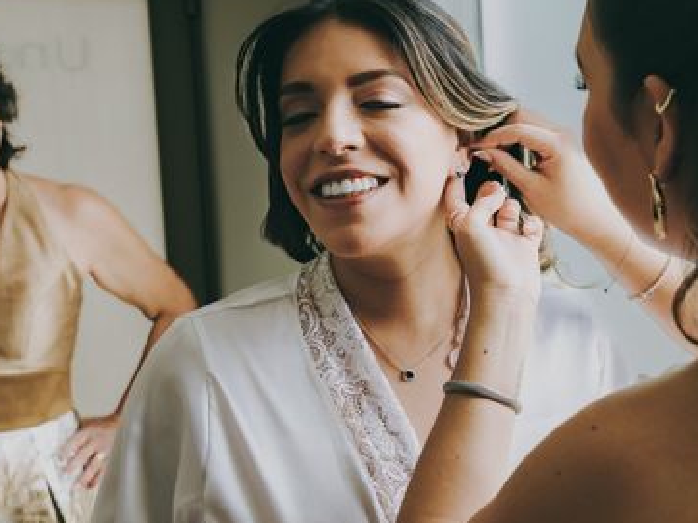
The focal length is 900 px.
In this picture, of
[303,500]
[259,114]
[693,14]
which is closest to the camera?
[693,14]

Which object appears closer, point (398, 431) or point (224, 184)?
point (398, 431)

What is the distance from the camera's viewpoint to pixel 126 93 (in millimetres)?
3087

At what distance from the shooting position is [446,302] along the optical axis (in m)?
1.11

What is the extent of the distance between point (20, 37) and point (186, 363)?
232 cm

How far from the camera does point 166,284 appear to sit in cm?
182

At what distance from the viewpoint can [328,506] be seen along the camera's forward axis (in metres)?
0.92

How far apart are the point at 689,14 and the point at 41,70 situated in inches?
109

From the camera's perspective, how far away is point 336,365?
0.99 m

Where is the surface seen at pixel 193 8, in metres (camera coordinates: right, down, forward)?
(-0.52, -0.86, 3.10)

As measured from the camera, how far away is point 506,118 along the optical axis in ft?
3.62

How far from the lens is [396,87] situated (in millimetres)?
1006

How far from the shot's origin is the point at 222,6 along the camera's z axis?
9.41 feet

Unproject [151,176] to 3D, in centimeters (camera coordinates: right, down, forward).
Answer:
(-67, -29, 313)

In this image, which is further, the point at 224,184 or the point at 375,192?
the point at 224,184

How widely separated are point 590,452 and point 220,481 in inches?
19.8

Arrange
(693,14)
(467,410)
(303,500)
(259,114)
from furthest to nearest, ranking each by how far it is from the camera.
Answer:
(259,114)
(303,500)
(467,410)
(693,14)

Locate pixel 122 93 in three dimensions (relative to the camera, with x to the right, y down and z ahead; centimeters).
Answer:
(-75, -56, 308)

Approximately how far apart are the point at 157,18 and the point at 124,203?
2.07 ft

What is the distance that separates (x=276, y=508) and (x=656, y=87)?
0.57 m

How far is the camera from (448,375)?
1.05m

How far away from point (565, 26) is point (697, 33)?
97cm

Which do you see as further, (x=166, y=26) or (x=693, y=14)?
(x=166, y=26)
